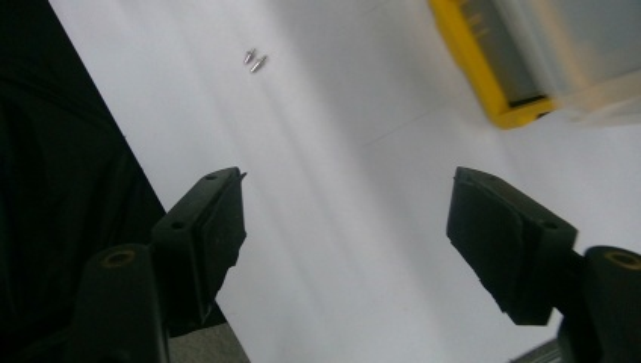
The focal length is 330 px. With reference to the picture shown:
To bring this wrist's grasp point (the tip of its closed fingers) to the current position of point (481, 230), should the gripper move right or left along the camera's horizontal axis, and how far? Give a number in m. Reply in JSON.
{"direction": "right", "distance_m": 0.034}

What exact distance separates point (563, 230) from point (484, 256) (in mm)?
23

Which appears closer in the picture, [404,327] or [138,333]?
[138,333]

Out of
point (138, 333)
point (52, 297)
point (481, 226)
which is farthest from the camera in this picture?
point (52, 297)

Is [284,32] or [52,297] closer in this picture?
[284,32]

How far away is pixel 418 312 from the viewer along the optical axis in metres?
0.351

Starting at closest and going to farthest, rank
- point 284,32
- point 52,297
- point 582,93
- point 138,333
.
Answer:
1. point 138,333
2. point 582,93
3. point 284,32
4. point 52,297

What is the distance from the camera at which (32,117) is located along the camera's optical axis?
0.371 meters

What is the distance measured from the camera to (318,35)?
1.090 ft

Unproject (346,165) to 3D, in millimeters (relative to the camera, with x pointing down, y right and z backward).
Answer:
(-16, 28, -341)

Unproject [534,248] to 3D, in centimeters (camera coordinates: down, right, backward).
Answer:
(1.4, 4.5, -6.9)

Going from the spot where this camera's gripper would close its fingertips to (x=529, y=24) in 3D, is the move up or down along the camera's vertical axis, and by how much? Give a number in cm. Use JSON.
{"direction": "up", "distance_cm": 11.7}

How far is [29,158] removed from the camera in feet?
1.200

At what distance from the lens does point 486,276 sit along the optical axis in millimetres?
85

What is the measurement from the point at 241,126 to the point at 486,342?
34.9 centimetres

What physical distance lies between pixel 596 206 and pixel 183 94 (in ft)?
1.468

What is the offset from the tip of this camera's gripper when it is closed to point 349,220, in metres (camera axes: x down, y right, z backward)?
(0.034, 0.023, -0.231)

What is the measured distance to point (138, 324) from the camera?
5.1 centimetres

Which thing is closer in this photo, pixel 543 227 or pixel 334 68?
pixel 543 227

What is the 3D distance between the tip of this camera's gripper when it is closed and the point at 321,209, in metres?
0.231

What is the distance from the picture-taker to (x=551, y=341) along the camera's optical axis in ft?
1.156

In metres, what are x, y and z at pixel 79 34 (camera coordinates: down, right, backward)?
(-0.147, -0.241, -0.326)

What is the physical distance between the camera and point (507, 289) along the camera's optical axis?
0.077 metres

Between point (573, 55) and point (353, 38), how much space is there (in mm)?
188

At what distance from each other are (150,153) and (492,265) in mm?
336

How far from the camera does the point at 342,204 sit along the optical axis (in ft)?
1.125

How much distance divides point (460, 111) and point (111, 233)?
16.57 inches
